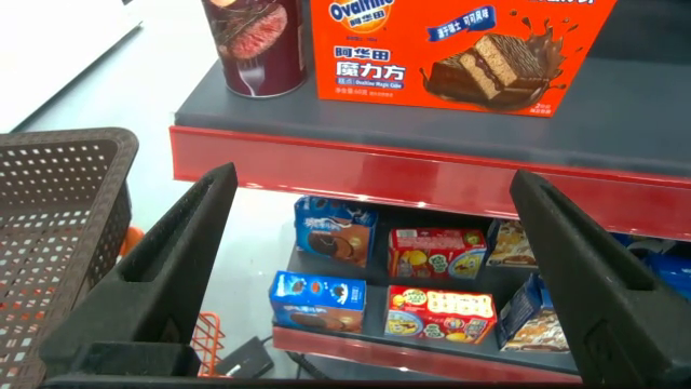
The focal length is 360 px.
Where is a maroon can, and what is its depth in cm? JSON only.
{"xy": [255, 25], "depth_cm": 23.2}
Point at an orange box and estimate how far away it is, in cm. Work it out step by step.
Location: (486, 55)
Edges: (315, 58), (583, 58)
Size in pixels = 583 - 315 = 268 px
True size ~ 16.8 cm
Depth = focal length * true size / size in pixels = 360 * 16.8 / 268 = 22.6 cm
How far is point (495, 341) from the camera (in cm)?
52.3
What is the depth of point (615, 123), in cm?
24.7
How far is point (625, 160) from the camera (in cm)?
22.5
